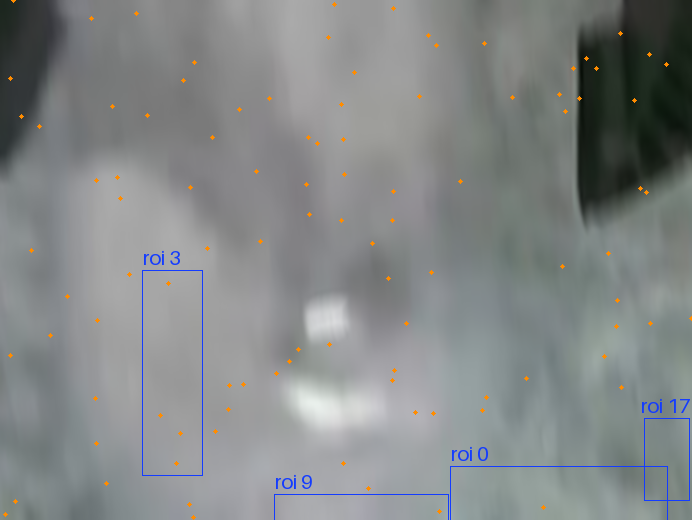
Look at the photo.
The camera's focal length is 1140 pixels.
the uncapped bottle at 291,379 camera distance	138mm.
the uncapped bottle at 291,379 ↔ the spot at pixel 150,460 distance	20mm.
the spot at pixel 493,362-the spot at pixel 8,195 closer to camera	The spot at pixel 493,362.
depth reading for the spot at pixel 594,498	122mm.
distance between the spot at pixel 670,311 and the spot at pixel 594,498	23mm.
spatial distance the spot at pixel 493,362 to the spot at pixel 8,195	70mm.
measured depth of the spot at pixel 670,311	127mm.
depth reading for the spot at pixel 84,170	157mm.
